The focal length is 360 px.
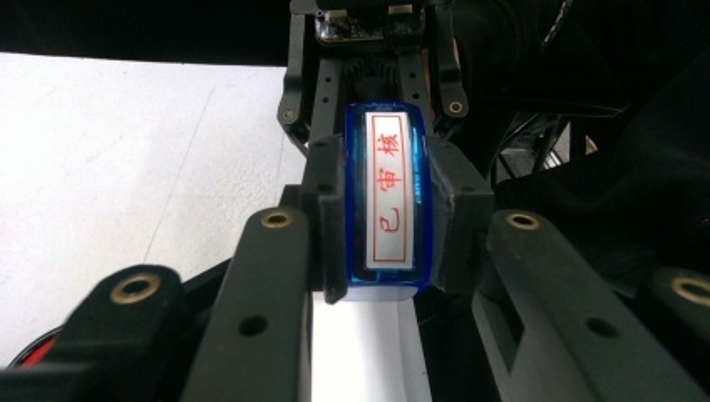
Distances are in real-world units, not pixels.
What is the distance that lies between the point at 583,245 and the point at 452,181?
264mm

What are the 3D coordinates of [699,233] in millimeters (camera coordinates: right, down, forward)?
(219, 21, 230)

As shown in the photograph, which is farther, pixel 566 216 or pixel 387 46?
pixel 566 216

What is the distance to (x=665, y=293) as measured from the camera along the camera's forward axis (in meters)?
0.061

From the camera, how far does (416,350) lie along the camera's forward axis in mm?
240

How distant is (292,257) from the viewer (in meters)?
0.068

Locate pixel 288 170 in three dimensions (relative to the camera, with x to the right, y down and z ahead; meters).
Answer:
(-0.064, -0.030, 0.353)

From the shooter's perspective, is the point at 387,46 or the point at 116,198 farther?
the point at 116,198

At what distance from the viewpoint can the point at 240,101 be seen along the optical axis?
1.403 ft

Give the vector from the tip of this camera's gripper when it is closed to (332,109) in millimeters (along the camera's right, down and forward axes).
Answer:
(-15, -35, 50)

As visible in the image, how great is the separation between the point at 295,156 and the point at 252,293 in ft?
1.043

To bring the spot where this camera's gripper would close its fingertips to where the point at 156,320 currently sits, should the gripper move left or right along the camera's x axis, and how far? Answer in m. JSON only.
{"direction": "left", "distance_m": 0.035}

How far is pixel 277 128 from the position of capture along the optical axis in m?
0.398

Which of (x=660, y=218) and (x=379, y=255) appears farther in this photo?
(x=660, y=218)

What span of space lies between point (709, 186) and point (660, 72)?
14.9cm

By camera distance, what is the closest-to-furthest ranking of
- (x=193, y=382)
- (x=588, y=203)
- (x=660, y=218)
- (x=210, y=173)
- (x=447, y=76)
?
(x=193, y=382) < (x=447, y=76) < (x=660, y=218) < (x=588, y=203) < (x=210, y=173)

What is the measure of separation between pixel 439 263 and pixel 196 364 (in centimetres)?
6.3

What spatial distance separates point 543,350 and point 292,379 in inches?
1.54

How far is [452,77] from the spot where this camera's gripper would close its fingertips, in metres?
0.082

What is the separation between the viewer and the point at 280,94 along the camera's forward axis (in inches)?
17.48

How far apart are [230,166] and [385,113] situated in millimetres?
274

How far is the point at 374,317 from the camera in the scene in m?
0.254

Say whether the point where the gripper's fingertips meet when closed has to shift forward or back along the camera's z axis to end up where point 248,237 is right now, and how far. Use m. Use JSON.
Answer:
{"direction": "back", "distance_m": 0.034}

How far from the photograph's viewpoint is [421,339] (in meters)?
0.251

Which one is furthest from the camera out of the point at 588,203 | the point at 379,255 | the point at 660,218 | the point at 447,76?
the point at 588,203

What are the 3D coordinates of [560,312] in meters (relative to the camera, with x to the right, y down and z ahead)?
(0.032, 0.017, 0.056)

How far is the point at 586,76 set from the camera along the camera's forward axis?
13.34 inches
